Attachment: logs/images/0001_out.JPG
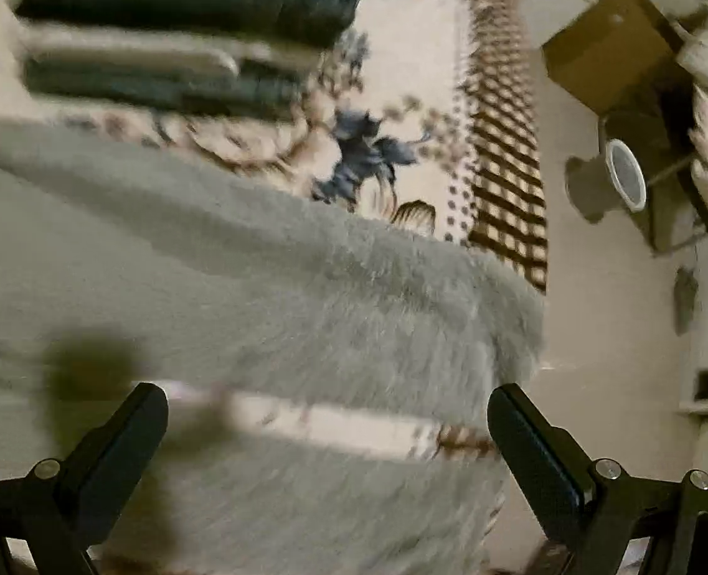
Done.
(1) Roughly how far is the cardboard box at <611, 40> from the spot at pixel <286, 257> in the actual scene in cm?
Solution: 164 cm.
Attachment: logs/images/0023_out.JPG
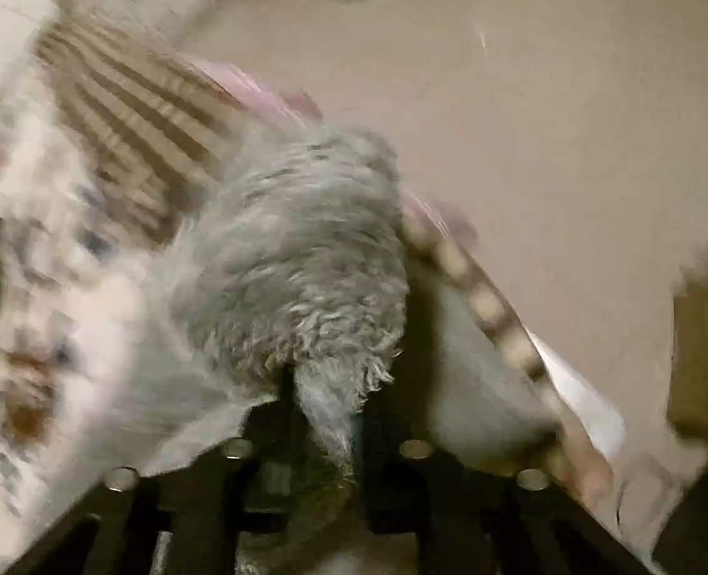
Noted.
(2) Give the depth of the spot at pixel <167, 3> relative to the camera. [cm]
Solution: 109 cm.
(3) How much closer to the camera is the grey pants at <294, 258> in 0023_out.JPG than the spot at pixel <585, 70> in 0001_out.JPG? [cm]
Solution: 115 cm.
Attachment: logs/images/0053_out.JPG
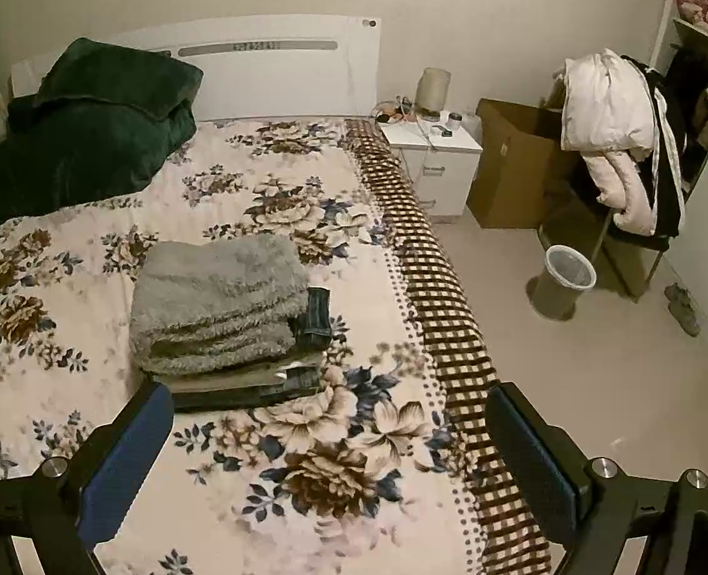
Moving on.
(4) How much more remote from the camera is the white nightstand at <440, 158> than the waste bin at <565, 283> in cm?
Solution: 31 cm.
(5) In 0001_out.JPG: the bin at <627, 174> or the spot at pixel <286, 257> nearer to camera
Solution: The spot at pixel <286, 257>.
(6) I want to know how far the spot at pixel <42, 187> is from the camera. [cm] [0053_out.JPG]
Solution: 103 cm.
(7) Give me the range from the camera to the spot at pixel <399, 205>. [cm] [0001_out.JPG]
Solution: 36 cm.
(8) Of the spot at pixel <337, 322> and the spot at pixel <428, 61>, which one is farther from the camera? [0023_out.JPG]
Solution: The spot at pixel <428, 61>.
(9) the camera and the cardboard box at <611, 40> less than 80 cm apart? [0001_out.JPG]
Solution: Nope.
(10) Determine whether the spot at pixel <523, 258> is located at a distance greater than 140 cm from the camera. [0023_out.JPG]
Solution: Nope.
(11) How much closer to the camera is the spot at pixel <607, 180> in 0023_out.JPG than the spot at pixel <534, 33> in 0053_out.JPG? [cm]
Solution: 102 cm.
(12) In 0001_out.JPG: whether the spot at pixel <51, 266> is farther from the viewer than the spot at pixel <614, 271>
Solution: Nope.
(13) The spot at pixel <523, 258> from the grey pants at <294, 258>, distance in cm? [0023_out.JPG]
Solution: 61 cm.
